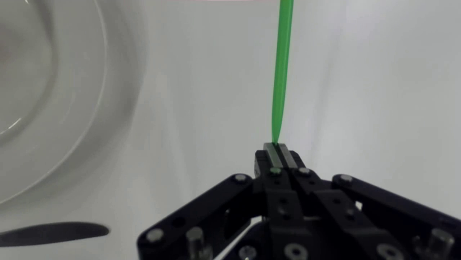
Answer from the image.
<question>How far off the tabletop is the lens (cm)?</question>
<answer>Around 24.6 cm</answer>
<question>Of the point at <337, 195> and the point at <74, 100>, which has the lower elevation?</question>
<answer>The point at <74, 100></answer>
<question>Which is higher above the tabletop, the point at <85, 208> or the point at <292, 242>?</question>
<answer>The point at <292, 242></answer>
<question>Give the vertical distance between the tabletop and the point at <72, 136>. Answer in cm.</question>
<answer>Around 2.0 cm</answer>
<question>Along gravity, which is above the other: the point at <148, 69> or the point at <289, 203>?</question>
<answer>The point at <289, 203></answer>
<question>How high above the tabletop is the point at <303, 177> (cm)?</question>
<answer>Around 13.8 cm</answer>
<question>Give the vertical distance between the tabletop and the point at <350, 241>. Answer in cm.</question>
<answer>Around 18.4 cm</answer>
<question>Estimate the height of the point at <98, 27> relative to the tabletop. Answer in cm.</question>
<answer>Around 1.6 cm</answer>
